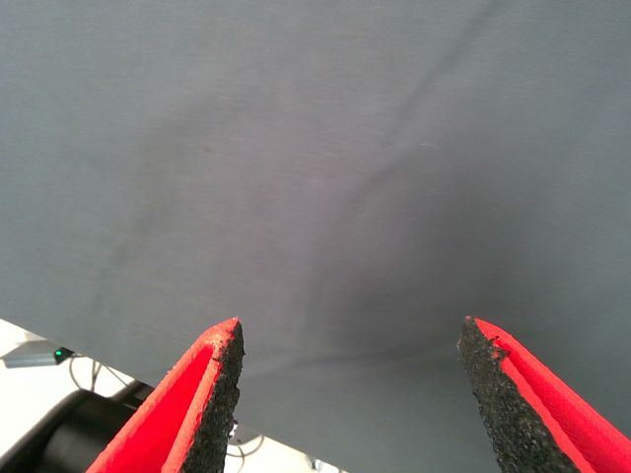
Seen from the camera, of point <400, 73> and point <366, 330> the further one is point <366, 330>.
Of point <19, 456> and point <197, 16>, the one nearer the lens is point <197, 16>.
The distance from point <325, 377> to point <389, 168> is 5 inches.
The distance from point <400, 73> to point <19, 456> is 22 inches.
